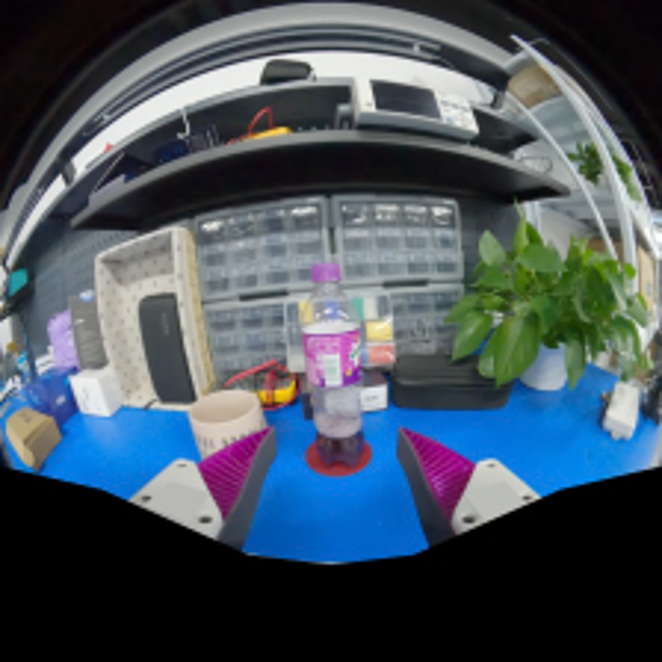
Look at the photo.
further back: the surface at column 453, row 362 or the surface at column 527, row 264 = surface at column 453, row 362
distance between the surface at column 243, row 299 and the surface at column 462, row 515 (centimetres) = 49.5
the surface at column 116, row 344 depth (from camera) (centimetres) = 42.4
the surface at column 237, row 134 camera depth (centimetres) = 47.9
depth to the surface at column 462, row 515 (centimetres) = 6.2
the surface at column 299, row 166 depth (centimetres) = 41.1
